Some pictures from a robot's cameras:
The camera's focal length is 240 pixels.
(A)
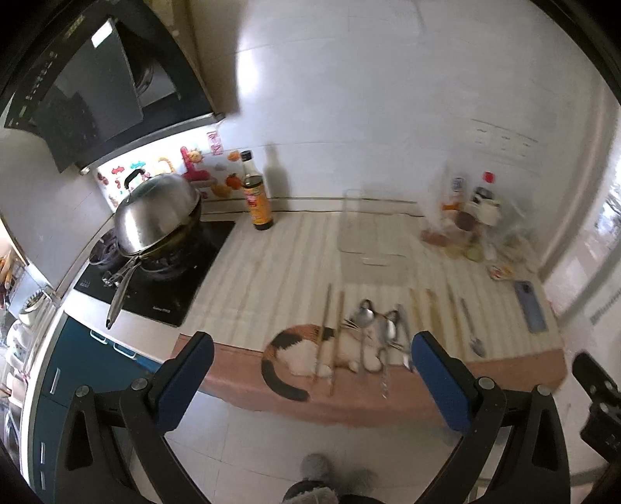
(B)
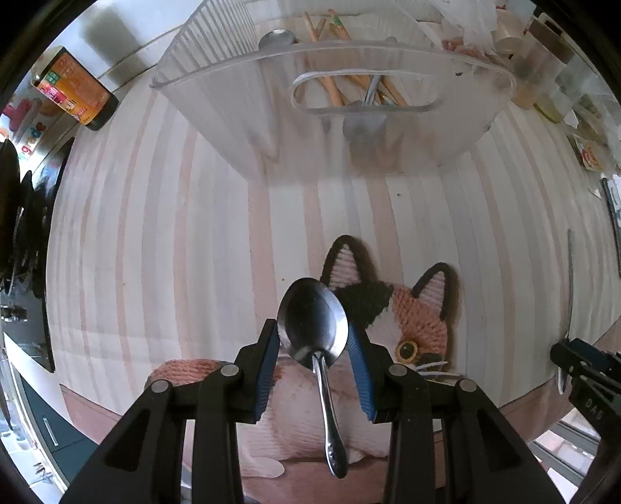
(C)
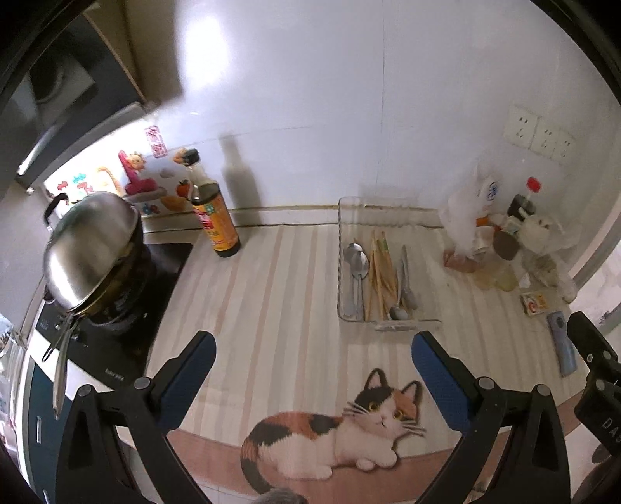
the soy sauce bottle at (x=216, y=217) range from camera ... 432 millimeters
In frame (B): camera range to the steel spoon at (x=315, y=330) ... 116 millimeters
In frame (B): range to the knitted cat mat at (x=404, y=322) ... 156 millimeters
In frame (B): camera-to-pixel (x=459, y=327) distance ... 153 millimeters
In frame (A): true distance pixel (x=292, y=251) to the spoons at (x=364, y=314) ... 273 millimeters
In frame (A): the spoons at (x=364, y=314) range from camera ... 497 millimeters
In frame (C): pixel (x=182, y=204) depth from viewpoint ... 541 millimeters
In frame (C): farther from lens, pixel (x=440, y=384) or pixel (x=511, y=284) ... Pixel (x=511, y=284)
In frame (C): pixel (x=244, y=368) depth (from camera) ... 363 millimeters
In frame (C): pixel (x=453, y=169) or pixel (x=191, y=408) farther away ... Pixel (x=453, y=169)
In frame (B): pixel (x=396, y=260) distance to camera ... 161 millimeters
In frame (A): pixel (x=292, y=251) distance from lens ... 658 millimeters
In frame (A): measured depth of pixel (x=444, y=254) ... 601 millimeters
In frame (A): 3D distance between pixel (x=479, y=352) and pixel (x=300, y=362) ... 388 millimeters
